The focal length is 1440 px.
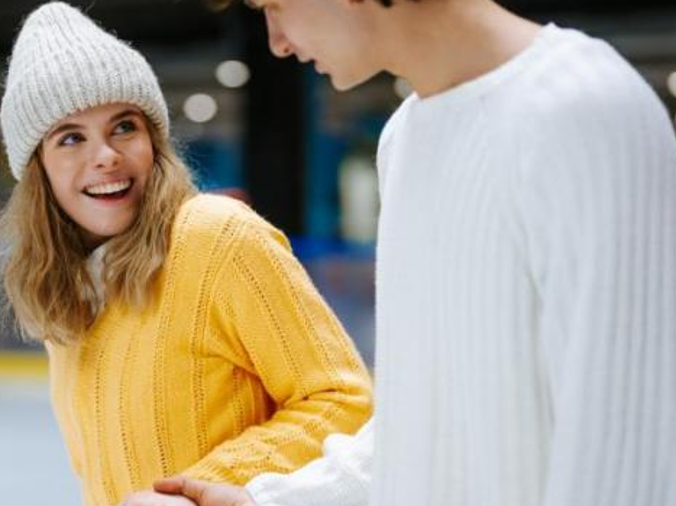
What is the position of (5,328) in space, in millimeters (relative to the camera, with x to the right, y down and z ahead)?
(-446, 102, 1902)

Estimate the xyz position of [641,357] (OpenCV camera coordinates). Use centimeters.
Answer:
(18, 6, 87)

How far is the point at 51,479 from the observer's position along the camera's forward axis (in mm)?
6814

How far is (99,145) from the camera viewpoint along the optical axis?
1.54 meters

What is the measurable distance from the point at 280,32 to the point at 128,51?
0.58 m

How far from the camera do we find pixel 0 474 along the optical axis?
6.89m

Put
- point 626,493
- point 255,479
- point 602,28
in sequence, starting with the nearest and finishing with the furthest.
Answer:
point 626,493 < point 255,479 < point 602,28

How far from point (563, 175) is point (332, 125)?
12716 millimetres

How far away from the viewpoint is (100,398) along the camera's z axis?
1.49 meters

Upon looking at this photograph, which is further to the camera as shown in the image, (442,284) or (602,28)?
(602,28)

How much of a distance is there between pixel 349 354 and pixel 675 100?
10.6 meters

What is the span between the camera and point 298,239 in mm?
12436

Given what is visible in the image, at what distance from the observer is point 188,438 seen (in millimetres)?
1478

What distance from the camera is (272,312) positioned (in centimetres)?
149

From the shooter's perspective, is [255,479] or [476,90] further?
[255,479]

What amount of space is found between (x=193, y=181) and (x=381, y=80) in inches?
465

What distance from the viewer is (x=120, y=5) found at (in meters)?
13.0

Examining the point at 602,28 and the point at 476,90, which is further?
the point at 602,28

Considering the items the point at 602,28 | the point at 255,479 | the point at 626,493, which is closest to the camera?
the point at 626,493

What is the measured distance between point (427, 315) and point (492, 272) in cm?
6

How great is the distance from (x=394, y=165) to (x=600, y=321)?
0.22 m

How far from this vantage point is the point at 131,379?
1.47 metres

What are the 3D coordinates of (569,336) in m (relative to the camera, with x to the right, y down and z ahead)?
(0.14, 0.05, 0.87)
